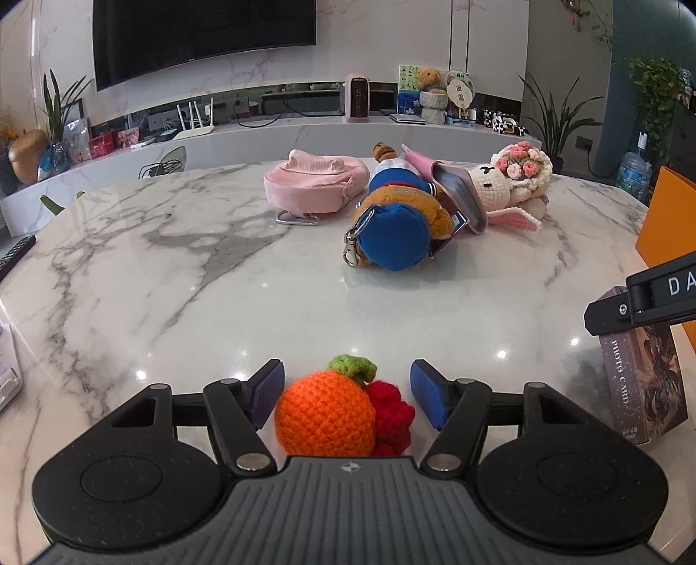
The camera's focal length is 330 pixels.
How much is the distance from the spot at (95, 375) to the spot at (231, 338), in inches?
3.9
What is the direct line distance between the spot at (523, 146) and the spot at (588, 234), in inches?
5.5
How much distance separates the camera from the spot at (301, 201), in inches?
11.3
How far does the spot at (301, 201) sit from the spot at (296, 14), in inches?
57.5
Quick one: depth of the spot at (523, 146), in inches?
11.4
